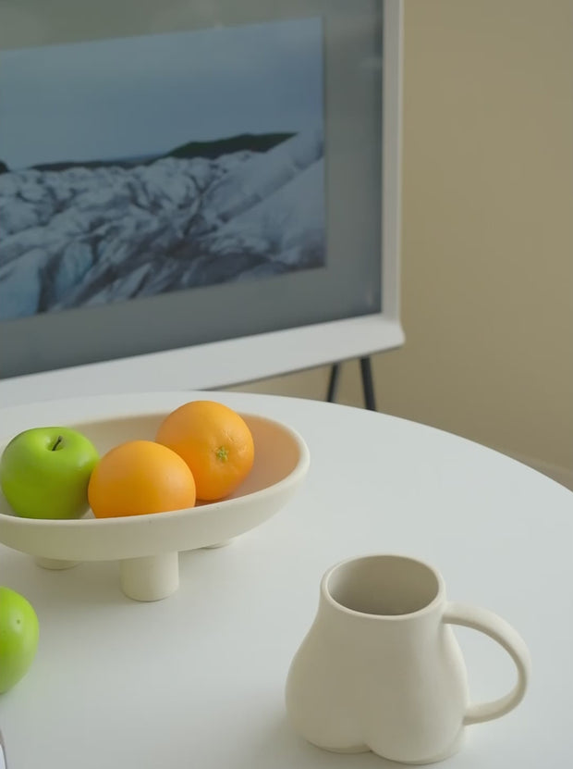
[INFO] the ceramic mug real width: 14 centimeters
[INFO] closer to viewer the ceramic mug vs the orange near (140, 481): the ceramic mug
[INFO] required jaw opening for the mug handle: 5 centimeters
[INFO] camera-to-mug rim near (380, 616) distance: 98 centimeters
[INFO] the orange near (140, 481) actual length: 7 centimeters
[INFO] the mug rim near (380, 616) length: 7 centimeters
